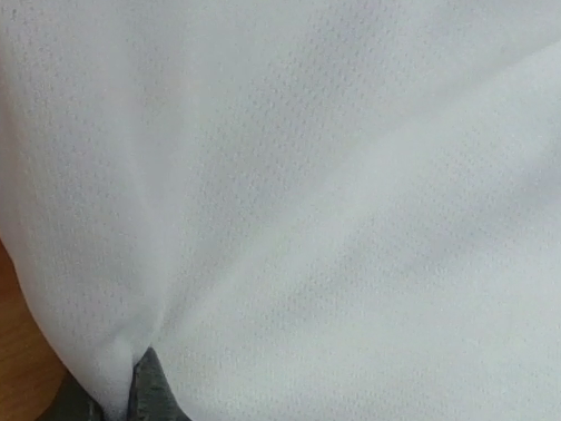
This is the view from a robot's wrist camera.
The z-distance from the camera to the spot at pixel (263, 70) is 14.7 centimetres.
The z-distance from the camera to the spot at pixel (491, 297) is 20.7 centimetres.
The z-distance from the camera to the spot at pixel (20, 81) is 11.6 centimetres.
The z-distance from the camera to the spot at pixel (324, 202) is 16.5 centimetres.
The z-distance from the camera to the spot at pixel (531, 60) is 19.1 centimetres.
